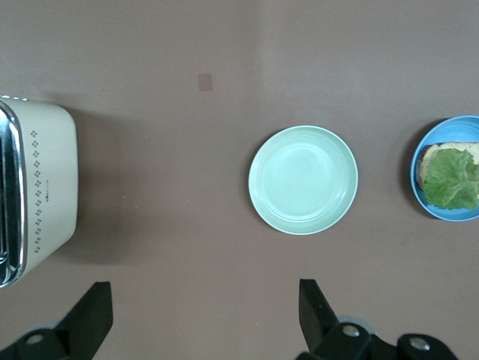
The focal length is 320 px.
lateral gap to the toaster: 0.24m left
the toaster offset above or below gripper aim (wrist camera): 0.07m up
